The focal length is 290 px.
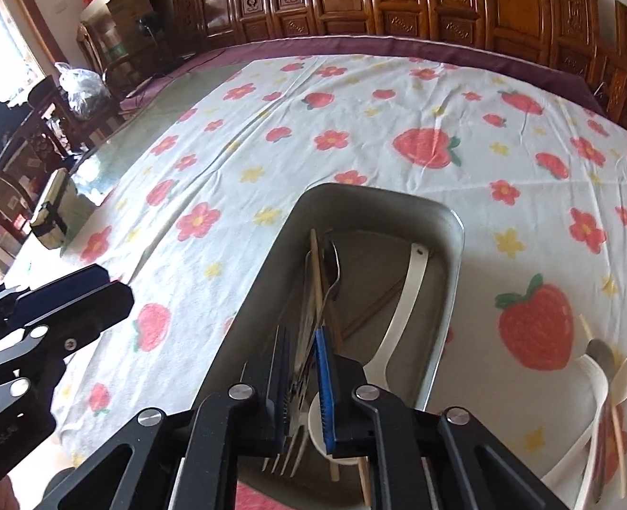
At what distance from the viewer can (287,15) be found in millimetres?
1003

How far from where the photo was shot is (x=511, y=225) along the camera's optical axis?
9.04 inches

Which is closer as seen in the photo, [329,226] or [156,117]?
[329,226]

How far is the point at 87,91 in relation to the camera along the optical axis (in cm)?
108.2

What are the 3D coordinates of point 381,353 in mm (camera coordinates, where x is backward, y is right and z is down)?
(-174, 43, 62)

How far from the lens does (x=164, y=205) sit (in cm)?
33.9

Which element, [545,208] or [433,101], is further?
[433,101]

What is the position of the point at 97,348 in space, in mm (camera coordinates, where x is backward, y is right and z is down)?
(-240, -231, 99)

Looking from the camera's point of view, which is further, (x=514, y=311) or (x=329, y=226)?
(x=329, y=226)

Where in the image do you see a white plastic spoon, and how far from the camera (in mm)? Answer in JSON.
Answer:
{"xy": [401, 305], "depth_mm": 196}

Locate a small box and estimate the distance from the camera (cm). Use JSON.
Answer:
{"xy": [53, 214], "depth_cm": 34.5}

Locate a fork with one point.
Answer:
(286, 458)

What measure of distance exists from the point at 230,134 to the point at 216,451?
1.397 ft

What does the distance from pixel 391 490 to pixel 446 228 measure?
0.185 m

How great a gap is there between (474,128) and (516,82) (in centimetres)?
24.6

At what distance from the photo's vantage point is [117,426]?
18.9 cm

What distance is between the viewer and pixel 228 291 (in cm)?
24.9

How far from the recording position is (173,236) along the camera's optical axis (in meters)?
0.304

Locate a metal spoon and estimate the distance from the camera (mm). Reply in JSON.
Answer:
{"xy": [332, 256], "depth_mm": 242}

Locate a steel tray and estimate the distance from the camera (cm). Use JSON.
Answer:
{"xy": [452, 227], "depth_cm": 18.8}

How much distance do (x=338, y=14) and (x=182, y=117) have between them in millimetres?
927

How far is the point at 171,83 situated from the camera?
0.679m
